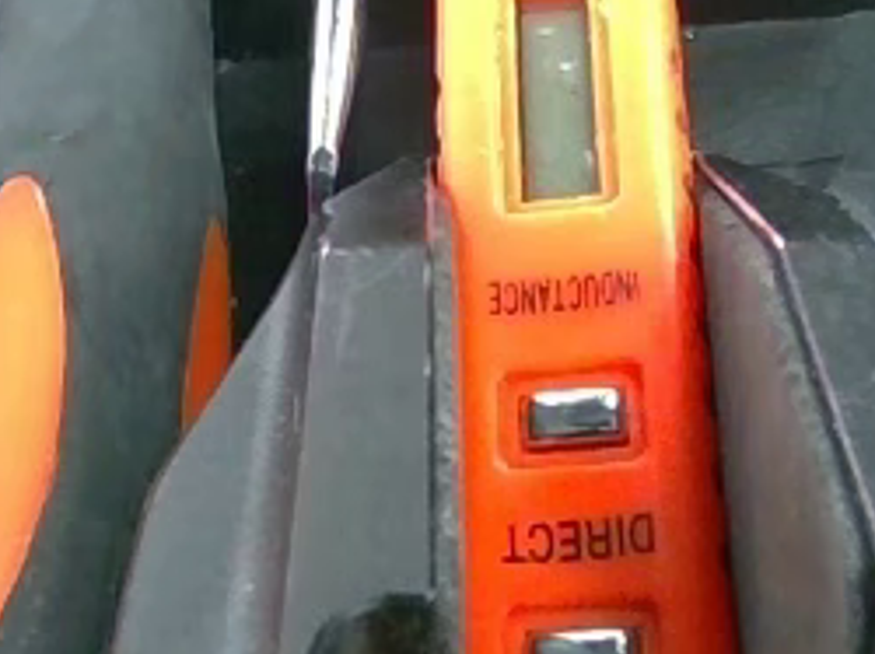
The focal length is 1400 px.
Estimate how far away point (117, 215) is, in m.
0.108
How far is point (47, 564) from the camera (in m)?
0.097
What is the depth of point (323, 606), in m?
0.059
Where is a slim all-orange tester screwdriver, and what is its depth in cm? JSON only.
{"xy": [603, 634], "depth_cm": 8.0}
